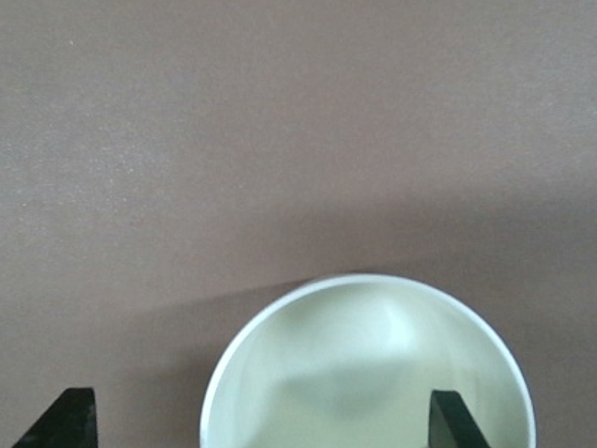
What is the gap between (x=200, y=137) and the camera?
0.683 feet

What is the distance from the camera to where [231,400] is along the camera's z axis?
0.162m

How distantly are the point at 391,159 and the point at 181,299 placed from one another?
94 millimetres

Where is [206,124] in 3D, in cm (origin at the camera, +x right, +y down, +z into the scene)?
(-3.4, -3.7, 20.8)

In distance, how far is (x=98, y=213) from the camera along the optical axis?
208mm

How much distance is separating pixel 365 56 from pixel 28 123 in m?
0.127

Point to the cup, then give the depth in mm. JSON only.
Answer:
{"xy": [352, 422], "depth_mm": 202}

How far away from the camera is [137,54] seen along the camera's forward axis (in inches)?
8.13

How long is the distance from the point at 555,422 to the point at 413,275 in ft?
0.257

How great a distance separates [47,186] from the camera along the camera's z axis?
0.679ft

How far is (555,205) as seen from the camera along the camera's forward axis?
0.213 m

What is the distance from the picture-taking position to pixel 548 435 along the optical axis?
0.216m

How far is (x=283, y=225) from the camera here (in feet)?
0.690

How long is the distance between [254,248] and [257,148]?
0.122 feet

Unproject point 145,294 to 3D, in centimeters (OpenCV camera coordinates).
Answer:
(-5.7, 2.6, 20.9)
